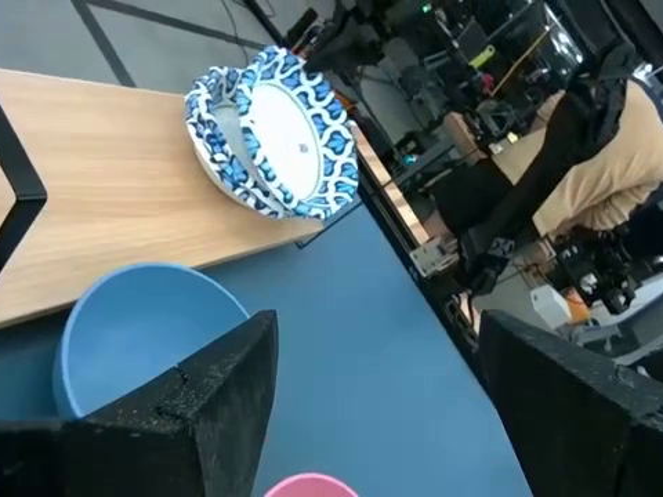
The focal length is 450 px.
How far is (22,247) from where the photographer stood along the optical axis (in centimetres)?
29.2

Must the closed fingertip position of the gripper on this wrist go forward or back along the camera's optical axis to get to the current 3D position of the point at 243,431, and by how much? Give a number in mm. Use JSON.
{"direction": "back", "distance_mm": 32}

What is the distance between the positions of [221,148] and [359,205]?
1.345 ft

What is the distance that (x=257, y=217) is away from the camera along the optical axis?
1.587 ft

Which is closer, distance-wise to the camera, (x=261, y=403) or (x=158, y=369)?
(x=261, y=403)

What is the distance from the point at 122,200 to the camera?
1.206 feet

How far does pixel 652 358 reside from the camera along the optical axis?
98.42 inches

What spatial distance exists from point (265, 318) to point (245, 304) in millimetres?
377

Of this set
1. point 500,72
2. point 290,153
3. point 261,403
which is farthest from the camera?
point 500,72

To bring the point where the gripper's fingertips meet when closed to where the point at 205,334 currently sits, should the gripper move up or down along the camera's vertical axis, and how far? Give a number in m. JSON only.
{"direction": "down", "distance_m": 0.052}

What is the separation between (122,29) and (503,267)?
1.81 metres

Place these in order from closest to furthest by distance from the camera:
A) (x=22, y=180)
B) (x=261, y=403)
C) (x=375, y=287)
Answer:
(x=261, y=403)
(x=22, y=180)
(x=375, y=287)

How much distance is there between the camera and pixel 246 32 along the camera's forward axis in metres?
2.64

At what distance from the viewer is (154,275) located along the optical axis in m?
0.33

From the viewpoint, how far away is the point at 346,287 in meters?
0.62

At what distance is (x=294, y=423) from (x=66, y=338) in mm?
240

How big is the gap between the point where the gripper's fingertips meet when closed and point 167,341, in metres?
0.30

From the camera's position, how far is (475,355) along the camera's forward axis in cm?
76.5

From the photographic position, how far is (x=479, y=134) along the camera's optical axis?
74.69 inches

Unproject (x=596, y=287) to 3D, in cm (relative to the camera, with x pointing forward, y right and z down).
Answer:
(188.3, 113.6, 16.9)

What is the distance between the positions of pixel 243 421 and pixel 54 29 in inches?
75.05

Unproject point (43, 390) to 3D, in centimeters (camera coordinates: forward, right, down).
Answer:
(29.7, -19.1, 9.4)

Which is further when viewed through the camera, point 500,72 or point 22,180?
point 500,72

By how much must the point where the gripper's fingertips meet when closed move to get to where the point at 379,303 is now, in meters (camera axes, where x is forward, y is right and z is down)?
(0.557, 0.059, 0.061)

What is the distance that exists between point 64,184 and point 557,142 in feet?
1.88

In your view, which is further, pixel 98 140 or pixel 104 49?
pixel 104 49

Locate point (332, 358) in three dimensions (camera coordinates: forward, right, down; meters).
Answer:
(0.525, 0.001, 0.129)
